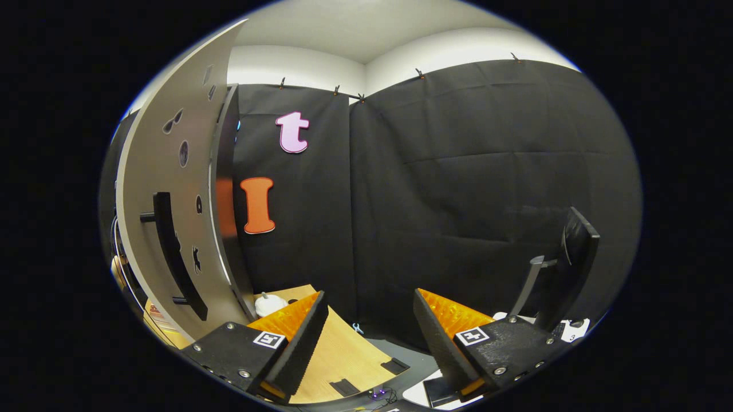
Question: Report the depth value at the spot at (x=257, y=146). Give it in millimeters. Tell me briefly.
Answer: I'd estimate 814 millimeters.

Question: What's the length of the vector from the spot at (x=456, y=323) to the spot at (x=328, y=211) in millimeters? Tell me briefly.
Answer: They're about 1095 millimeters apart.

Question: Give the 3D distance separating the spot at (x=440, y=309) and the spot at (x=265, y=285). Give it in millimeters. Tell me briefly.
Answer: Just about 1097 millimeters.

Question: Where along the depth axis is the spot at (x=328, y=211), counting from the camera in millimeters? Tell me briefly.
Answer: Its depth is about 1131 millimeters.

Question: What's the range from the camera to the spot at (x=440, y=309) in millimeters? Tell me briefly.
Answer: The spot at (x=440, y=309) sits about 102 millimeters away.

Question: Would you say the spot at (x=298, y=319) is behind the spot at (x=336, y=301), depth-wise, from the camera's view? Yes or no?
Answer: no

